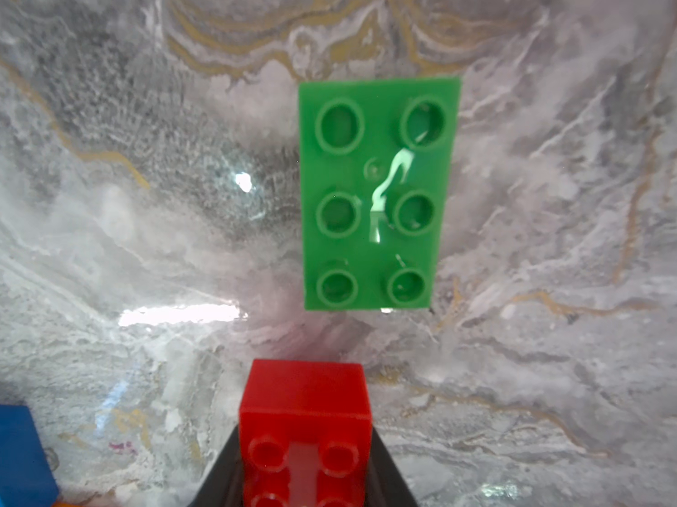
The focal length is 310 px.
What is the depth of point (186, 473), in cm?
12.8
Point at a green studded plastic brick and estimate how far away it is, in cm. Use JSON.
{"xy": [377, 129], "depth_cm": 6.1}
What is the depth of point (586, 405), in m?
0.11
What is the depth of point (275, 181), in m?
0.08
